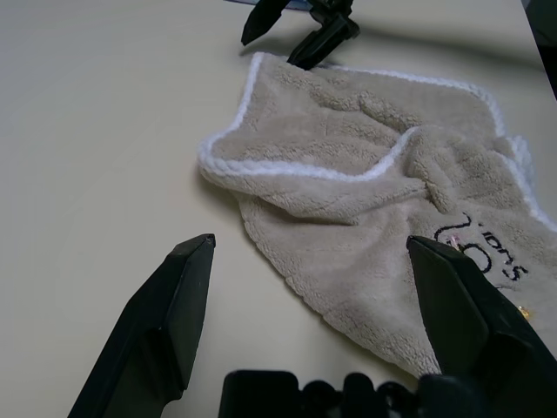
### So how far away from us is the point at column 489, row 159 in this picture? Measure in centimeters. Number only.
23.6

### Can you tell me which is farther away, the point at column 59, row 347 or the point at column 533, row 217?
point at column 533, row 217

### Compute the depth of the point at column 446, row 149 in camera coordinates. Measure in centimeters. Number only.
24.5

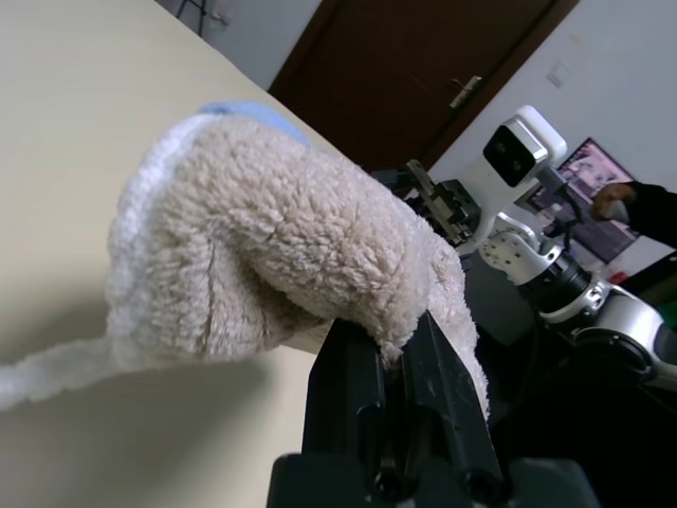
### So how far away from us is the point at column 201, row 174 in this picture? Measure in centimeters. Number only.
8.1

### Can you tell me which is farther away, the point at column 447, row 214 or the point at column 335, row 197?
point at column 447, row 214

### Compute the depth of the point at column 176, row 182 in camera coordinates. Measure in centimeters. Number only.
8.1

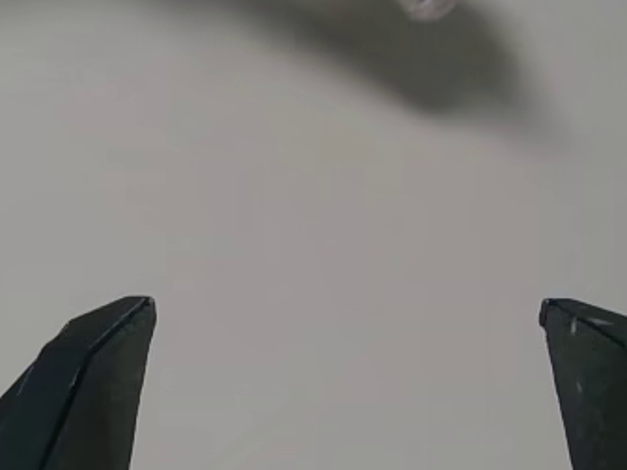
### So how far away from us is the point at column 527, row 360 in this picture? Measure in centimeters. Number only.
25.6

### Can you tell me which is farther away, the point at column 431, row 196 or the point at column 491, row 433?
point at column 431, row 196

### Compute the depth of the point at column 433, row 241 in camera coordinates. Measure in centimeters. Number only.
29.0

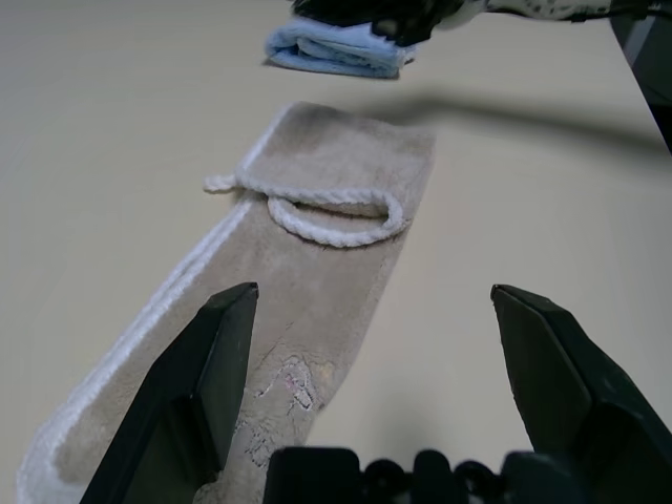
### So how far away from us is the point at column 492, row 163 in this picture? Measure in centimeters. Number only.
31.5

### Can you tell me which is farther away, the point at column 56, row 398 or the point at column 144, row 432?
point at column 56, row 398

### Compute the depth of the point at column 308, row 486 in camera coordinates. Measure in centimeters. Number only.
5.7

